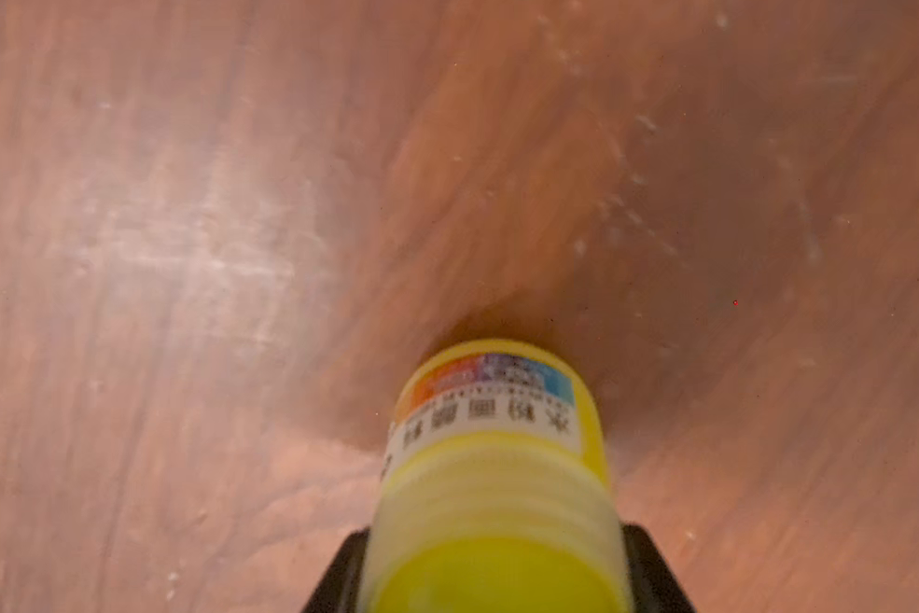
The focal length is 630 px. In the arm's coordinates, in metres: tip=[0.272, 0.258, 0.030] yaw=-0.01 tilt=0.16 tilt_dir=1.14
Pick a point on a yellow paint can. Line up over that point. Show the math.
Yellow paint can: pixel (497, 532)
Going straight down, the gripper lands at: (507, 573)
Offset right in the picture ≈ -0.002 m
Offset up in the picture ≈ 0.024 m
Picture right, in the arm's axes = (cos(yaw), sin(yaw)) = (cos(-0.01), sin(-0.01)) = (1.000, -0.010)
Picture up, in the arm's axes = (-sin(yaw), cos(yaw)) = (0.010, 1.000)
Move = offset right * picture right + offset up * picture up = -0.002 * (1.000, -0.010) + 0.024 * (0.010, 1.000) = (-0.002, 0.024) m
New position = tip + move = (0.272, 0.258) + (-0.002, 0.024) = (0.270, 0.282) m
Distance to move = sqrt((-0.002)^2 + 0.024^2) = 0.024 m
Lined up before the move (within 0.02 m)? 0.024 >= 0.02, so no
